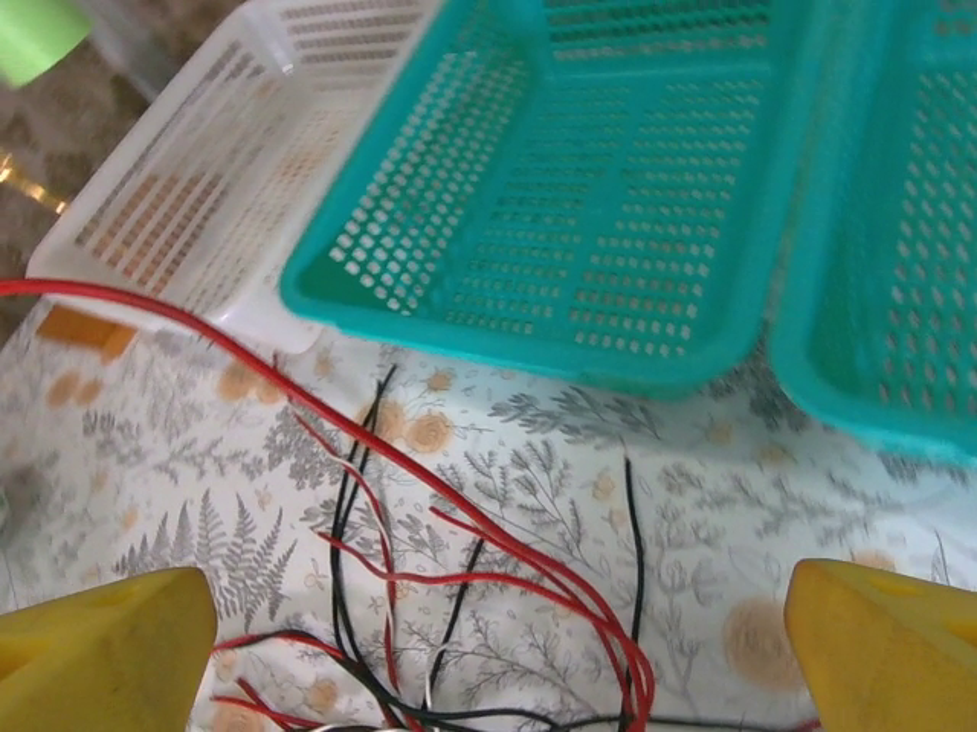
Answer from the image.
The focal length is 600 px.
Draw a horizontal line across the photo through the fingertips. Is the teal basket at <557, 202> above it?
yes
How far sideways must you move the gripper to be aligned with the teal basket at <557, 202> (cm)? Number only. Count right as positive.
5
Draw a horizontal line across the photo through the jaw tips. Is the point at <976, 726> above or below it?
below
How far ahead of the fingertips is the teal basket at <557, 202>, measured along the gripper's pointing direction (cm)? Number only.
38
